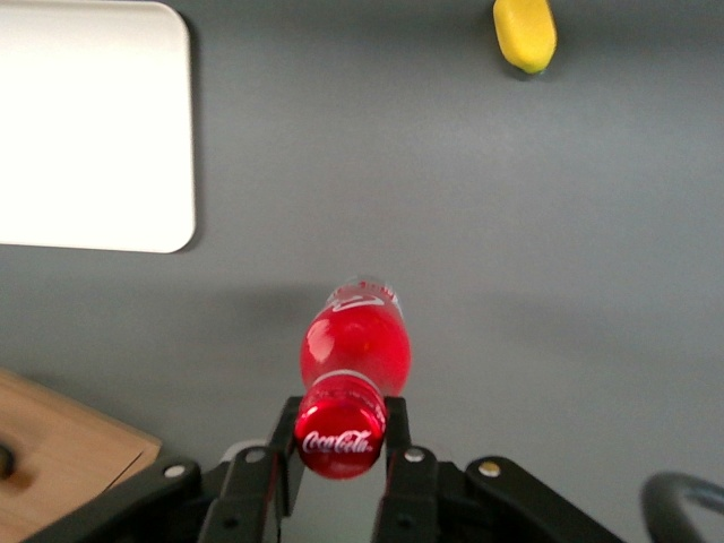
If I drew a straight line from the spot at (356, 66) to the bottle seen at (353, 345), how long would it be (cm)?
35.4 cm
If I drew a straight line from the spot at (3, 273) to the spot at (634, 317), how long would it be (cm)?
71.5 cm
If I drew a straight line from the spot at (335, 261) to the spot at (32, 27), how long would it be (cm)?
39.4 cm
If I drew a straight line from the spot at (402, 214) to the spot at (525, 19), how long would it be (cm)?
20.8 cm
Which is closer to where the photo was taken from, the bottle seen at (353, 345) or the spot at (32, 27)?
The bottle seen at (353, 345)
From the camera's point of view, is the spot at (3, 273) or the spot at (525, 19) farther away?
The spot at (3, 273)
